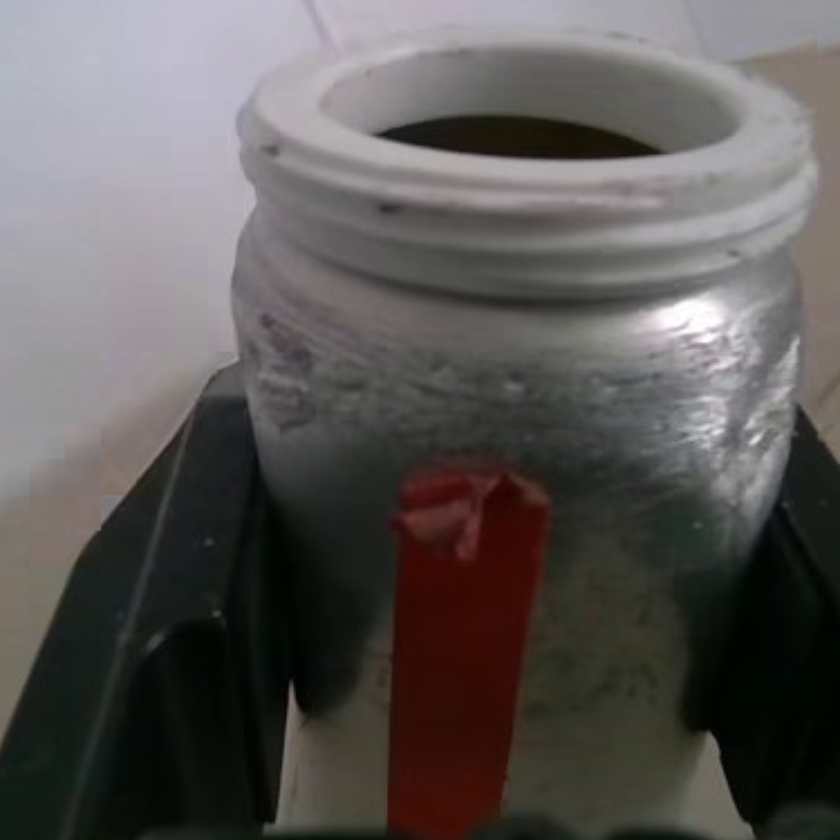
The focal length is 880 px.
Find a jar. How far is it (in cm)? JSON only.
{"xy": [473, 283], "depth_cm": 5.3}
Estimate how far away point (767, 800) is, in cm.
6.5
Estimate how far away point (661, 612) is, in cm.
6.2
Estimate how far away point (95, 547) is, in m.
0.063
